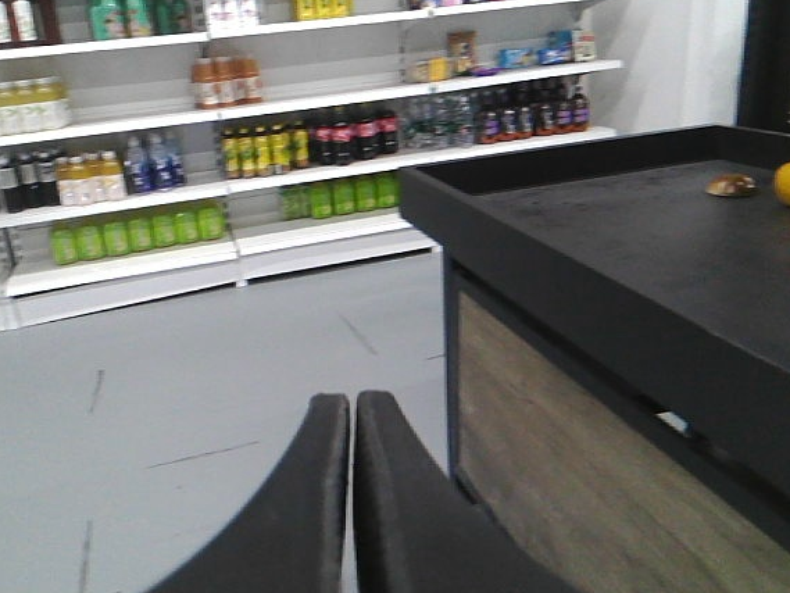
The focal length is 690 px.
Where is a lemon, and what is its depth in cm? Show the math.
Pixel: (783, 182)
Endpoints: (783, 164), (783, 203)
Size in the image = 203 - 164 = 39 px
True size ≈ 6.2 cm
Distance from the camera = focal length · true size / size in the image = 690 · 6.2 / 39 = 109.7 cm
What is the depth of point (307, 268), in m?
2.974
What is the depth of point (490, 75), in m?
3.022
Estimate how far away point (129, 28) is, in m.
2.567
